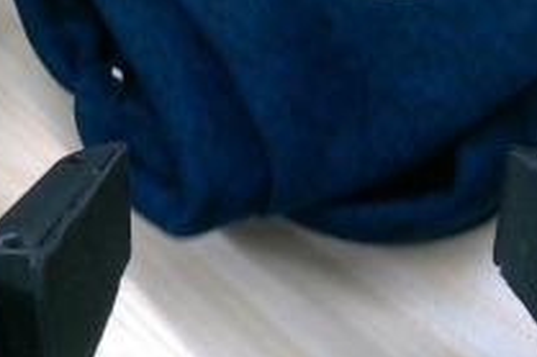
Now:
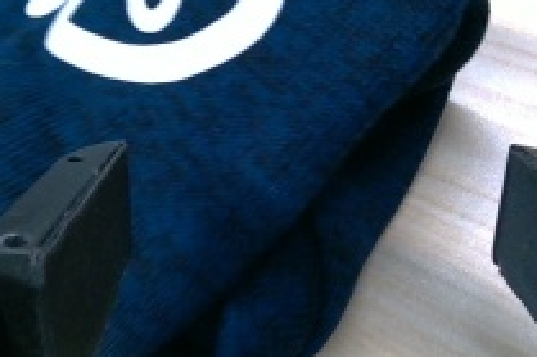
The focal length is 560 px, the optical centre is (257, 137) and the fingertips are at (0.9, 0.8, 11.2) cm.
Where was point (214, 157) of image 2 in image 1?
[462, 39]
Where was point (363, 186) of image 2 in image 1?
out of view
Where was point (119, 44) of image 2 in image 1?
out of view
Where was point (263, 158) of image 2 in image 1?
[511, 35]
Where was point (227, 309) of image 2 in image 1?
[464, 146]
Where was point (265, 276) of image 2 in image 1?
[494, 126]
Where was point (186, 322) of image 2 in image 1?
[434, 150]
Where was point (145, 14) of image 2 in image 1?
out of view
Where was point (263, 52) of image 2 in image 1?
out of view
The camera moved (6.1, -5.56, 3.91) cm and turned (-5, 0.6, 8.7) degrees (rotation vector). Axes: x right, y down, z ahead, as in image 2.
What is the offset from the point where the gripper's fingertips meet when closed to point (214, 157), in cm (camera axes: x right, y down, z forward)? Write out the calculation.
Same point in image 1: (462, 39)
Lens distortion: small
Without the rotation = (462, 39) rotated by (5, -0.6, -8.7) degrees = (439, -42)
Disparity in x = 439 - 214 = 225 px
Pixels from centre = 439 - 257 = 182 px
Depth = (focal length * move right - pixels from centre * move ahead) / disparity = (560 * 6.1 - 182 * 3.91) / 225 = (3416 - 711.62) / 225 = 2704.38 / 225 = 12.0 cm
Right of the camera = (x - centre x) * depth / focal length = (214 - 257) * 12.0 / 560 = -0.9 cm
Down from the camera = (y - centre y) * depth / focal length = (157 - 137) * 12.0 / 560 = 0.4 cm
Offset = (right, down, depth) - fingertips = (-0.9, 0.4, 12.0) - (0.9, 0.8, 11.2) = (-1.8, -0.4, 0.8) cm
Would closing now pinch that exact spot? maybe
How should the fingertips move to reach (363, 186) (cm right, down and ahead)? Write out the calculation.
Same point in image 1: out of view, so can't triangulate
Depth by eye ≈ 13.0 cm
Right of the camera = (x - centre x) * depth / focal length = (363 - 257) * 13.0 / 560 = 2.5 cm
Down from the camera = (y - centre y) * depth / focal length = (186 - 137) * 13.0 / 560 = 1.1 cm
Offset = (right, down, depth) - fingertips = (2.5, 1.1, 13.0) - (0.9, 0.8, 11.2) = (1.6, 0.3, 1.8) cm
Would closing now pinch that exact spot? no
